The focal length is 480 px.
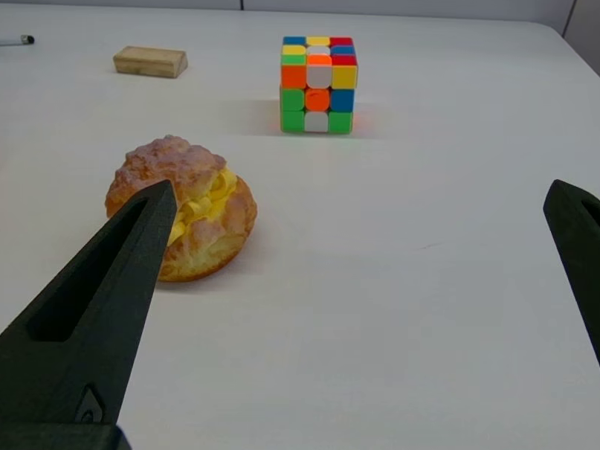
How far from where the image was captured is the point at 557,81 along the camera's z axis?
49.8cm

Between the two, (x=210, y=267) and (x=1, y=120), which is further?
(x=1, y=120)

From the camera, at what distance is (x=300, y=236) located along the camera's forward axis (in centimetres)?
32.5

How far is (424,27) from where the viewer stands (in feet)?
2.004

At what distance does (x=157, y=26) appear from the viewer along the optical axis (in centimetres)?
62.4

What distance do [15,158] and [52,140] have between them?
3.2 centimetres

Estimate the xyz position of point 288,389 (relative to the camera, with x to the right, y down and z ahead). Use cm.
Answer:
(-0.6, 8.5, 24.9)

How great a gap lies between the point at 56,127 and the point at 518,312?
40.2 cm

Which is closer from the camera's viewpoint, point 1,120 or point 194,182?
point 194,182

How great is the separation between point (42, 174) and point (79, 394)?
0.351m

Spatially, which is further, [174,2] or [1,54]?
[174,2]

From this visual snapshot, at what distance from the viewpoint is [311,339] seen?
0.883ft

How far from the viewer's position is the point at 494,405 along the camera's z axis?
0.241 metres

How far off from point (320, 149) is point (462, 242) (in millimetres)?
142

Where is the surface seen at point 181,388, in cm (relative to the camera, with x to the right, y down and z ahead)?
(-6.1, 8.4, 25.1)

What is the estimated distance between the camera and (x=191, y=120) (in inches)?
17.15

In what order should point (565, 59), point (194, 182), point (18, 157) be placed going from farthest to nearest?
point (565, 59) > point (18, 157) > point (194, 182)

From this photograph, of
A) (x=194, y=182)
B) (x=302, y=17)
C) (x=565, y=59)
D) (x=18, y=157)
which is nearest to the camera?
(x=194, y=182)

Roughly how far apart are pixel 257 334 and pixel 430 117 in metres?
0.271

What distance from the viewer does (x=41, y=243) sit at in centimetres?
32.7

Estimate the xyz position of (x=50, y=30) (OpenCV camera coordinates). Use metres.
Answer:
(-0.319, -0.250, 0.616)

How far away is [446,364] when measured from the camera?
25.7 centimetres

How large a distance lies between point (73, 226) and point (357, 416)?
23.0cm
